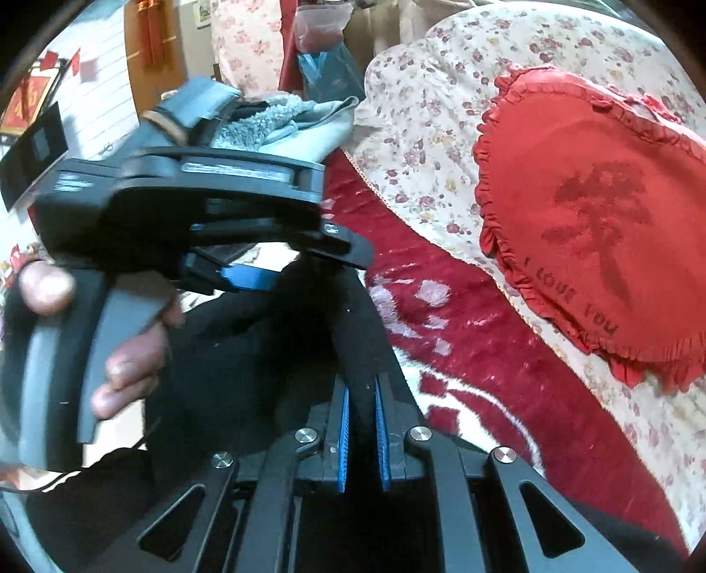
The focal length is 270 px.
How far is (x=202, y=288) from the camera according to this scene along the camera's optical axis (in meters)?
0.170

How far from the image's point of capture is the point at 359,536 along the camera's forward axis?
86 mm

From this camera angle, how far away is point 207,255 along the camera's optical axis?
0.529 ft

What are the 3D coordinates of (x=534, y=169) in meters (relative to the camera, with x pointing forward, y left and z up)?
(0.212, -0.189, 0.151)

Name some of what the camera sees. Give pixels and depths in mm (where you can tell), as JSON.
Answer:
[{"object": "red pillow", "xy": [591, 220]}, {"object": "blanket", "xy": [463, 335], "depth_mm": 205}, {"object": "pants", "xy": [246, 353]}, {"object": "quilt", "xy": [423, 145], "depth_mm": 451}]

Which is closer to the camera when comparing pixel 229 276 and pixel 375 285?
pixel 229 276

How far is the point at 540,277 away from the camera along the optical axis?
24.9 cm

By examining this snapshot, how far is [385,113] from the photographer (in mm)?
555

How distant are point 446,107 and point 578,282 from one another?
43.1cm

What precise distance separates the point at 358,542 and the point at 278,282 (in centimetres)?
18.0

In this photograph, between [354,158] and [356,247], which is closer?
[356,247]

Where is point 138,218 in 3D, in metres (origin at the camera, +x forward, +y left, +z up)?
(0.071, 0.079, 0.034)

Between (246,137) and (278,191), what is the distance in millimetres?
388

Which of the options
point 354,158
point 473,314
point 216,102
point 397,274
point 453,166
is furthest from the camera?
point 354,158

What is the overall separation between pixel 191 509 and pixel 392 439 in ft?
0.211

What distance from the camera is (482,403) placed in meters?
0.161

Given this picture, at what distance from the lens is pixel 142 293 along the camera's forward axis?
91 millimetres

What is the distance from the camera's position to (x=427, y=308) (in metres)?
0.220
